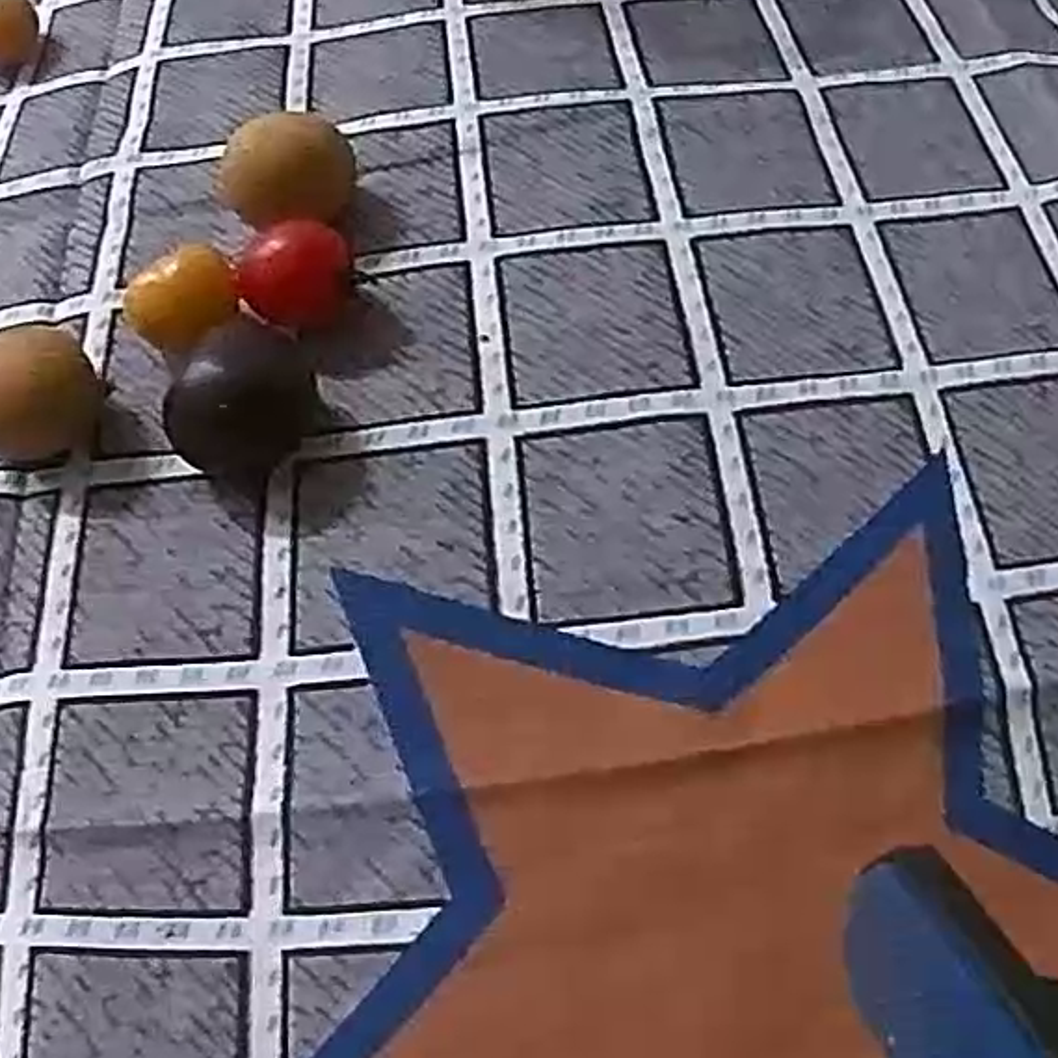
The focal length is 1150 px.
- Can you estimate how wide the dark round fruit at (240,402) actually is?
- 2.7 centimeters.
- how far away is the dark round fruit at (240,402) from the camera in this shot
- 19.1 centimeters.
